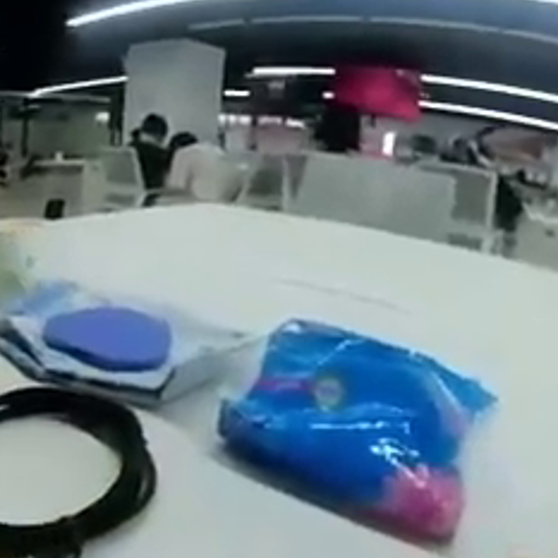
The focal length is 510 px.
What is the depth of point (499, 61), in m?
4.347
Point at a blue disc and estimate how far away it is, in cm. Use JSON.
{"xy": [108, 336], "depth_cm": 36.6}
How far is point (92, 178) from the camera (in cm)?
399.3
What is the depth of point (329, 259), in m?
0.747
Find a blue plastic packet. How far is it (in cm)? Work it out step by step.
Pixel: (358, 420)
Endpoints: (326, 501), (387, 342)
Size in pixels = √((387 - 326)² + (501 - 342)²) = 170 px
Physical size ≈ 8.7 cm
Depth = focal length × physical size / size in pixels = 510 × 8.7 / 170 = 26.1 cm
